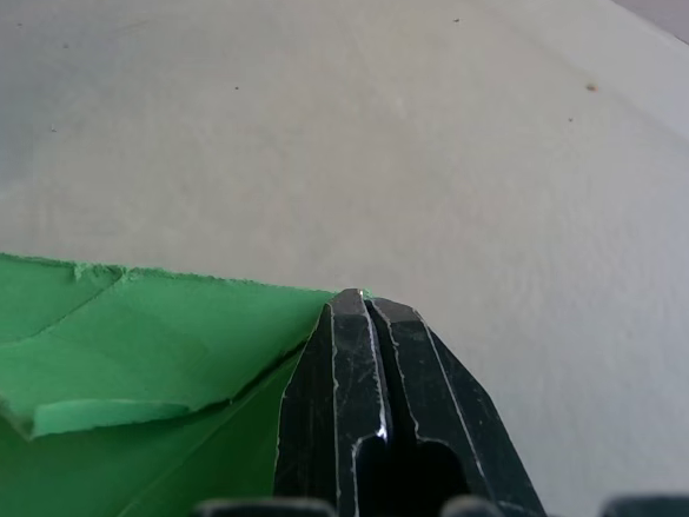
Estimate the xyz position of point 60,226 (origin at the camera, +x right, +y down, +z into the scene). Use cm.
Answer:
(-7.3, -0.8, 11.6)

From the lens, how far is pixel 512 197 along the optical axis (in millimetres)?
132

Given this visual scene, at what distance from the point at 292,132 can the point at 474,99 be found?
6.1 cm

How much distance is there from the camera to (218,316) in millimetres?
102

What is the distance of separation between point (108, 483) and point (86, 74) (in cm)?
12.2

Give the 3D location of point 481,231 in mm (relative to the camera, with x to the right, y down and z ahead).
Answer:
(37, -7, 125)

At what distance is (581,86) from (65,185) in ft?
0.544

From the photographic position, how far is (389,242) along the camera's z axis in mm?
122

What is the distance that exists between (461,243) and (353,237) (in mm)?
28

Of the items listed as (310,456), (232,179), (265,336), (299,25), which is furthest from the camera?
(299,25)

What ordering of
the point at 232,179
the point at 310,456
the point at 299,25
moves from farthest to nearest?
the point at 299,25
the point at 232,179
the point at 310,456

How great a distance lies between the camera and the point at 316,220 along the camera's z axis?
4.85 inches

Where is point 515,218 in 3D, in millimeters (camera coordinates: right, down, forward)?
(47, -11, 128)

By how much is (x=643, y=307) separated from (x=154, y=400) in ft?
0.381

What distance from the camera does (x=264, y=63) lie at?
0.150 meters

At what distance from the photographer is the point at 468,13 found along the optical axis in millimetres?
174

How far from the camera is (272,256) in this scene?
117mm

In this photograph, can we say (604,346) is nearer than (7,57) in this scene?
Yes

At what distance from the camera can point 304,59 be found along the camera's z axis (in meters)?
0.152

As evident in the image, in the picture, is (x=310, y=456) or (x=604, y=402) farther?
(x=604, y=402)

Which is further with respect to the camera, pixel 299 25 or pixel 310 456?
pixel 299 25

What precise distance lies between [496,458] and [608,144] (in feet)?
0.406

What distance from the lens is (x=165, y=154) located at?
0.130 m
